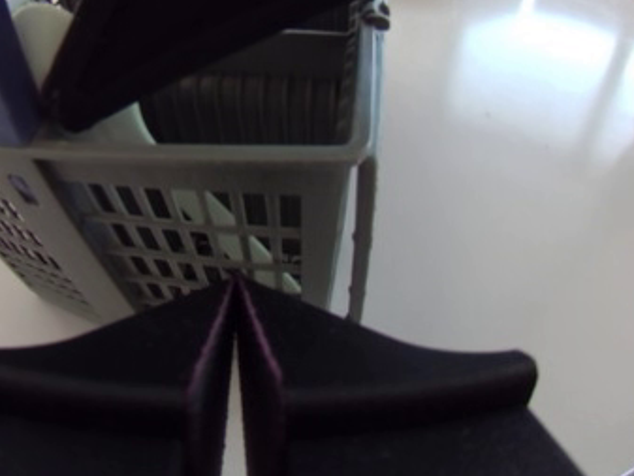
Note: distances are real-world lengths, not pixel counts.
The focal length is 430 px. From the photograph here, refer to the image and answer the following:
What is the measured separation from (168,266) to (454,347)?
12.2 centimetres

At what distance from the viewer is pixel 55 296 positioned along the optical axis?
16.3 cm

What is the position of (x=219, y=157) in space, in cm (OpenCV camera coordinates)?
(-1.8, -1.5, 7.6)

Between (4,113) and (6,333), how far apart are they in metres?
0.15

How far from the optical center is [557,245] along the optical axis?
0.20m

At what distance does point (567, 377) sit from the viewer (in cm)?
16.2

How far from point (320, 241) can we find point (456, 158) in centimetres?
16.5

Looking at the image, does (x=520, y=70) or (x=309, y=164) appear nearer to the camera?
(x=309, y=164)

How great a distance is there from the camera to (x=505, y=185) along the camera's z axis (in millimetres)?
226

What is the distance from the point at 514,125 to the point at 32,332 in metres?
0.30

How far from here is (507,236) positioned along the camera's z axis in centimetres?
20.6

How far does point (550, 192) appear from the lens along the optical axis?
223mm

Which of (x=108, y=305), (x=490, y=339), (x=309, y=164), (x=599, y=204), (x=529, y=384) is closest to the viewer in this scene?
(x=529, y=384)

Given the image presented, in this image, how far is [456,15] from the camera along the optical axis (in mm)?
346

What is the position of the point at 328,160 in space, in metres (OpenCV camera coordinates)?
(0.002, -0.014, 0.077)

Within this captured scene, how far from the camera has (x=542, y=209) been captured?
8.50 inches

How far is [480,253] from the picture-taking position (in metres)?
0.20

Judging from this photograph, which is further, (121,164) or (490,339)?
(490,339)

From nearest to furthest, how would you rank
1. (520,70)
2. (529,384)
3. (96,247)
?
1. (529,384)
2. (96,247)
3. (520,70)

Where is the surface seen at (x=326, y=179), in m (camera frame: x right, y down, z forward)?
(0.002, -0.011, 0.081)

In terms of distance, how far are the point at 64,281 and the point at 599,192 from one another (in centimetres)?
28.6

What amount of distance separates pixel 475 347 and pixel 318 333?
0.430 feet

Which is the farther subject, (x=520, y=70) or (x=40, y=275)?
(x=520, y=70)
